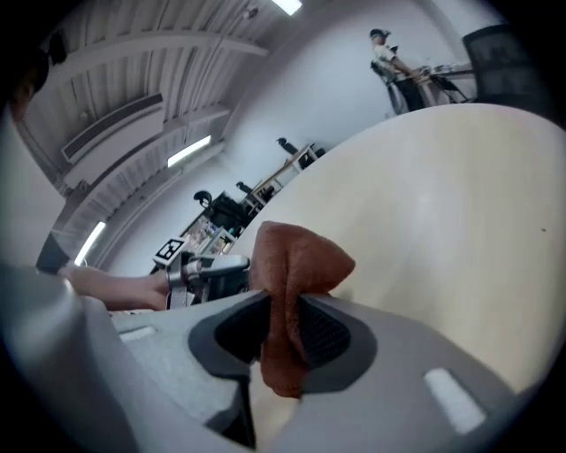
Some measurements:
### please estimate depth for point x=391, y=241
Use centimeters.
14.1 centimeters

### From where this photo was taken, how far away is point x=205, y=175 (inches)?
151.3 inches

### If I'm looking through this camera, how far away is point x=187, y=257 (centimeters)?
22.2 centimeters

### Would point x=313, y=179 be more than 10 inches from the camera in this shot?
yes

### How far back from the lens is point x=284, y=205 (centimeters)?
50.5 centimeters

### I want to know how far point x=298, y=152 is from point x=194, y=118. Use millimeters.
2464 millimeters

